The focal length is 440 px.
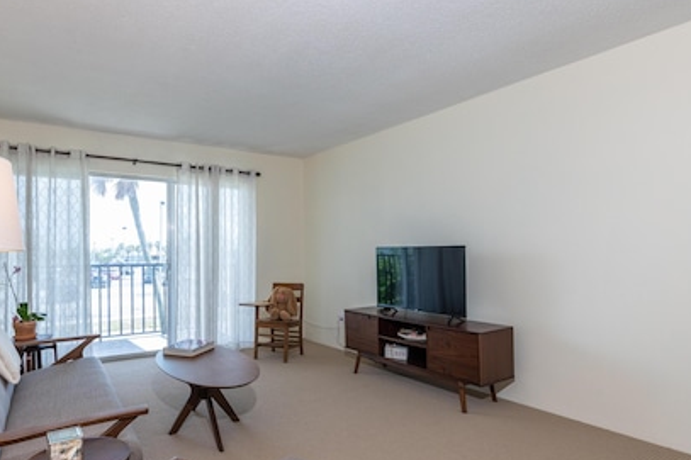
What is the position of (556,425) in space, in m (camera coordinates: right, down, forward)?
(1.39, 1.34, 3.13)

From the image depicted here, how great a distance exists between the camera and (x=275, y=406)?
3195 mm

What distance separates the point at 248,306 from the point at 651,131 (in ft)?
12.6

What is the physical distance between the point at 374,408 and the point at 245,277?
249 cm

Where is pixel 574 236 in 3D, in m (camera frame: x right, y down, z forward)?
(1.54, 0.07, 3.32)

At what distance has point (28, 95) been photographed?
3217 mm

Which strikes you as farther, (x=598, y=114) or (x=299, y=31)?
(x=598, y=114)

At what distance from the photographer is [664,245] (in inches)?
116

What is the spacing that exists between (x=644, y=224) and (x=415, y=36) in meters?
1.83

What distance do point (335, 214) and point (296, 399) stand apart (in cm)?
251

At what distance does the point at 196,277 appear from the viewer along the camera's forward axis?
4714mm

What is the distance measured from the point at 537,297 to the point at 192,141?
3731 mm

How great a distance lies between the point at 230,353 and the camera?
3197 mm

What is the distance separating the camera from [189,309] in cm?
468

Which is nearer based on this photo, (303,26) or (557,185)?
(303,26)

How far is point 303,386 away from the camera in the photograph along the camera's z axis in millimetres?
3716

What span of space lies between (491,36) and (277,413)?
2.82m

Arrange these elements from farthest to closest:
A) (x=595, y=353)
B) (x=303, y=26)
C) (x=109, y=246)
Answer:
(x=109, y=246) > (x=595, y=353) > (x=303, y=26)

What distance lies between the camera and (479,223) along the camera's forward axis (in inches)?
152

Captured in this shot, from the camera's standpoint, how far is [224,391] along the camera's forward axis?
11.2 feet

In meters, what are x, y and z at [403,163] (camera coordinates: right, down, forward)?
(0.52, -0.64, 4.55)

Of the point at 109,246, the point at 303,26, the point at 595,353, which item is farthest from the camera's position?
the point at 109,246

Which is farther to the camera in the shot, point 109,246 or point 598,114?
point 109,246
